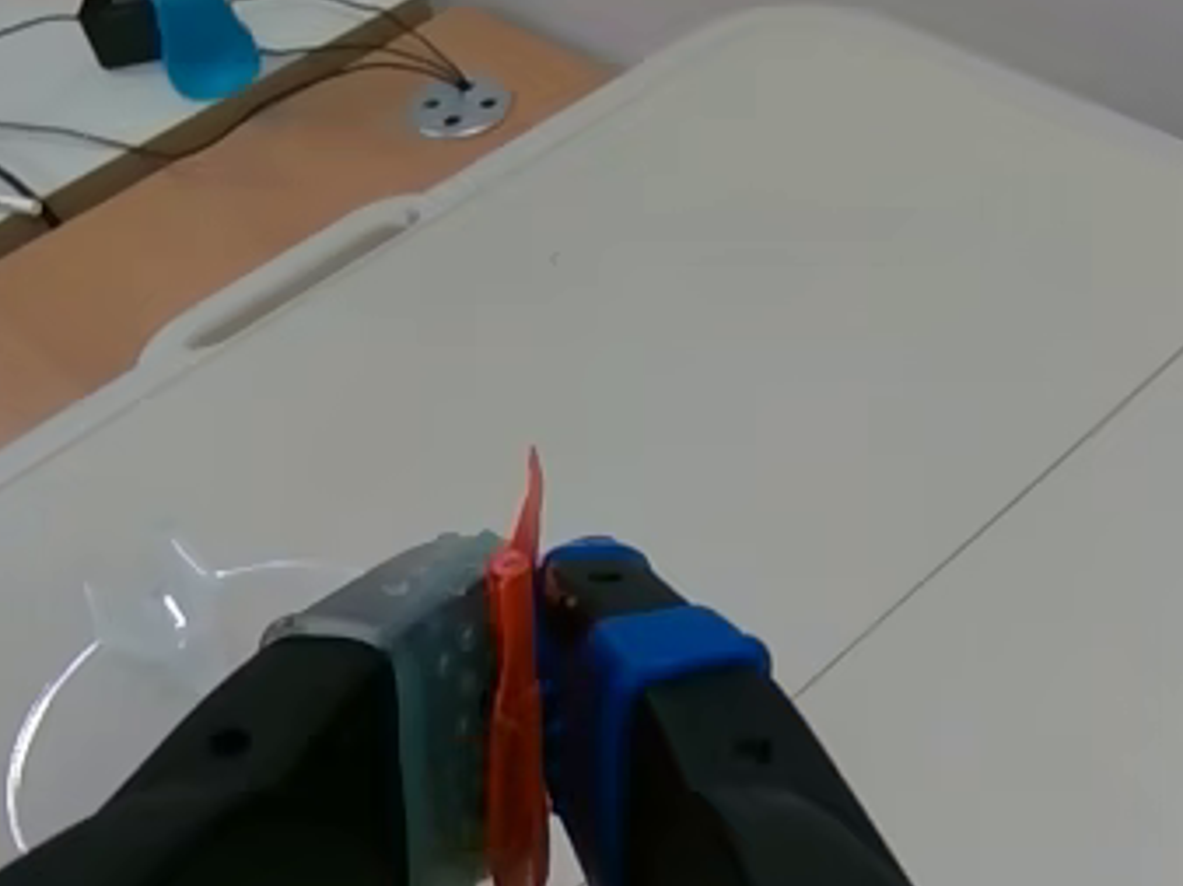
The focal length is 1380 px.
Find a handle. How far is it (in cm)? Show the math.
Location: (229, 313)
Endpoints: (139, 366), (414, 199)
Span in the image = √((414 - 139)² + (366 - 199)²) = 322 px
True span ≈ 13.0 cm
Distance from the camera = focal length × true span / span in the image = 1380 × 13.0 / 322 = 55.7 cm
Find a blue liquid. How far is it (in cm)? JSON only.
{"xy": [211, 61], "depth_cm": 100.6}
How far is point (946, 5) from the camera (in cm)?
72.6
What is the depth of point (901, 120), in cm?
54.5
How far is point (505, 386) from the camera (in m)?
0.474
